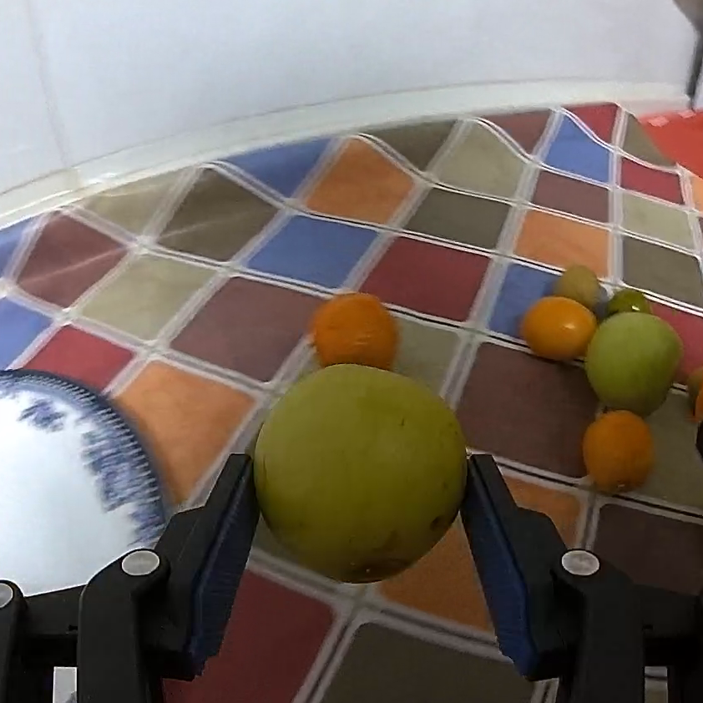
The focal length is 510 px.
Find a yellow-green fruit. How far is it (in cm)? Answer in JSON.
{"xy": [357, 459], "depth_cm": 9.8}
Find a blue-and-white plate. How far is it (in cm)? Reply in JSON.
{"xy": [14, 474], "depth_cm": 19.4}
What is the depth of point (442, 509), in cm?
10.1
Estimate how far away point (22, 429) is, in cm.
21.0
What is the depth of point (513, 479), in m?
0.20
